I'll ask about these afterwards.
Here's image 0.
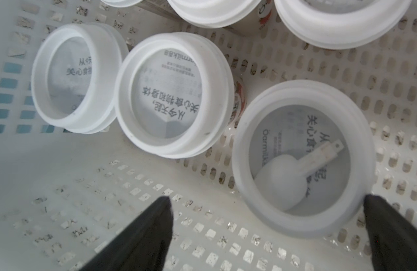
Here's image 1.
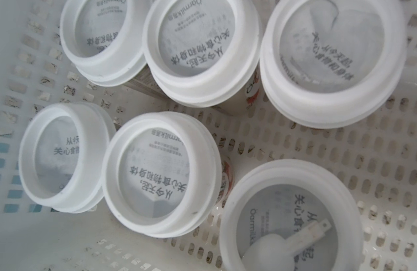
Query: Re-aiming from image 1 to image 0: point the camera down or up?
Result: down
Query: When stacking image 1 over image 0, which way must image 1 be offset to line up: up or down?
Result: up
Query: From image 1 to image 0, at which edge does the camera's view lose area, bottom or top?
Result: top
